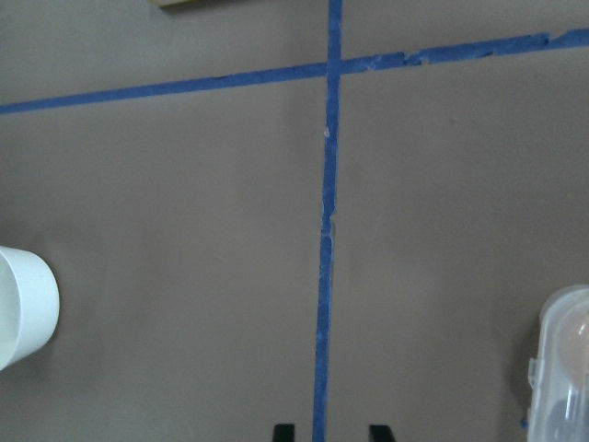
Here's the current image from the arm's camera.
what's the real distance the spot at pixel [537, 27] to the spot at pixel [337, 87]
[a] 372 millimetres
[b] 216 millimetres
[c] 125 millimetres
[c]
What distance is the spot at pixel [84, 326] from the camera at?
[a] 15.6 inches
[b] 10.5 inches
[a]
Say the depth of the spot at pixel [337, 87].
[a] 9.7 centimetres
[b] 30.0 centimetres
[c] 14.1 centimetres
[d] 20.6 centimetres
[b]
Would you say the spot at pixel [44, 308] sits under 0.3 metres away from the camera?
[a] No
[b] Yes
[a]
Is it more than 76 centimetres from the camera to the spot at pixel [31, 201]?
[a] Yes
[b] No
[b]
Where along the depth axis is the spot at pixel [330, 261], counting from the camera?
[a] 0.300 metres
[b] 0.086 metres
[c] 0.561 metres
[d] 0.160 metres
[a]
